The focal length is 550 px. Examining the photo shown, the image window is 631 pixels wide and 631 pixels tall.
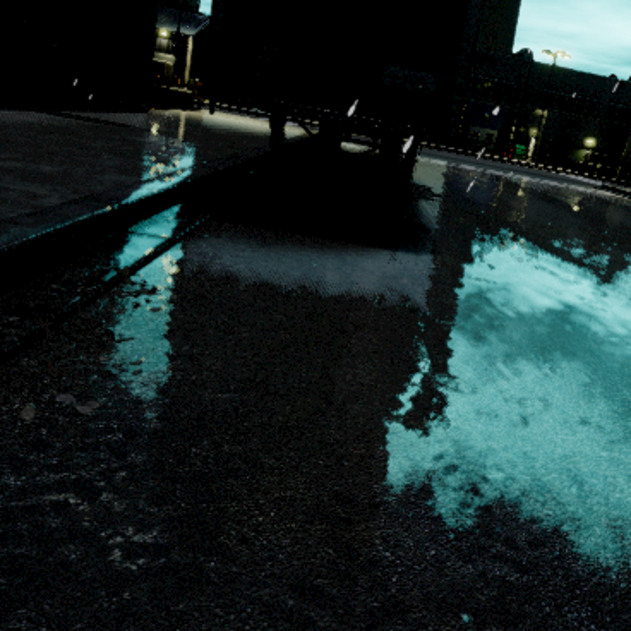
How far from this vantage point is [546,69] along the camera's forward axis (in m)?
50.4

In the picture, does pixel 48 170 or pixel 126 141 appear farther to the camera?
pixel 126 141

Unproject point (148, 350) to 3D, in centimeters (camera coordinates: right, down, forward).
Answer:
(-79, 14, 290)

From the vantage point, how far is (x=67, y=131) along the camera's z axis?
882 cm

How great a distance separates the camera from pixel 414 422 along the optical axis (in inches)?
100

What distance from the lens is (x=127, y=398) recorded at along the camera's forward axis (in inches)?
97.5

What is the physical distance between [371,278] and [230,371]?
2092 mm

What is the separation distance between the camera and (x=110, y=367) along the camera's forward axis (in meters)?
2.70

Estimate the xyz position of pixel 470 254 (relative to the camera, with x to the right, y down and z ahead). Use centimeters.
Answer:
(180, -72, 612)

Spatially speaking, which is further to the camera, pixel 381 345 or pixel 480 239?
pixel 480 239

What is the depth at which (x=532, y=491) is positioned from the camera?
217 centimetres

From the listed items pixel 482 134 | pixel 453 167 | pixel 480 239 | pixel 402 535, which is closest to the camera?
pixel 402 535

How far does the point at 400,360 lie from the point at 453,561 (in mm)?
1440

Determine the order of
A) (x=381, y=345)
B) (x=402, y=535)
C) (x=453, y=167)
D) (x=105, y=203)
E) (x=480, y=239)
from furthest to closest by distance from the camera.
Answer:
(x=453, y=167)
(x=480, y=239)
(x=105, y=203)
(x=381, y=345)
(x=402, y=535)

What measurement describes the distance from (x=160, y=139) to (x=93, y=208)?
6.27 metres

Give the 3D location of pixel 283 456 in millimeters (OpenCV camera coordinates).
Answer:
(-101, 513, 2215)

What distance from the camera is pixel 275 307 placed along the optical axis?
3.67 meters

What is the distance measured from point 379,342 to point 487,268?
8.98ft

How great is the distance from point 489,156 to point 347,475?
146 ft

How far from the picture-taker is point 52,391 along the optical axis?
8.08 feet

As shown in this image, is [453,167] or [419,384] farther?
[453,167]

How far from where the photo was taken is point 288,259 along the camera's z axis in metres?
4.79

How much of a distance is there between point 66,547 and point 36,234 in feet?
7.35
